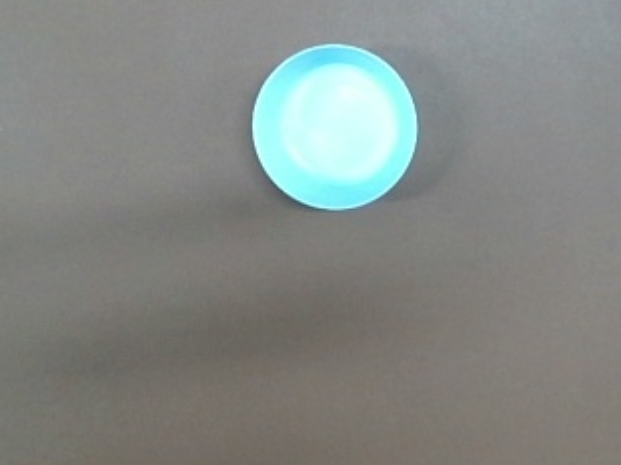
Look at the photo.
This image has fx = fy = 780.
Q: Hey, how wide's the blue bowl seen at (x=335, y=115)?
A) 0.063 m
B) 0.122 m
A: B) 0.122 m
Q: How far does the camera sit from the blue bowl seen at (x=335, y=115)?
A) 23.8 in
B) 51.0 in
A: A) 23.8 in
